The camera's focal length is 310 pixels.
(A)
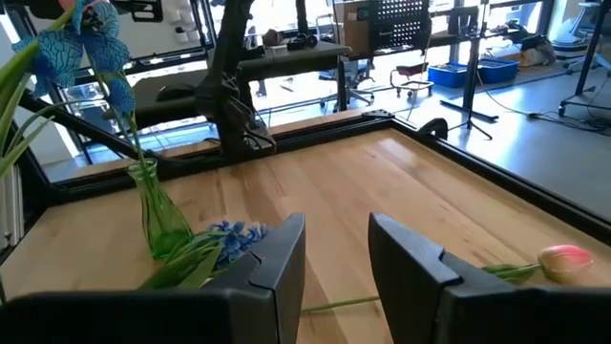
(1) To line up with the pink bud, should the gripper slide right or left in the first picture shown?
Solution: right
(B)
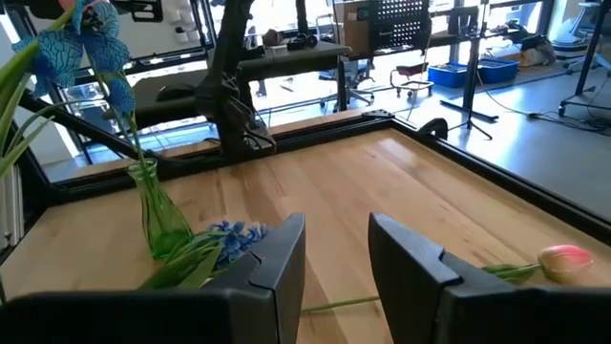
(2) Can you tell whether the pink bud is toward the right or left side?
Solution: right
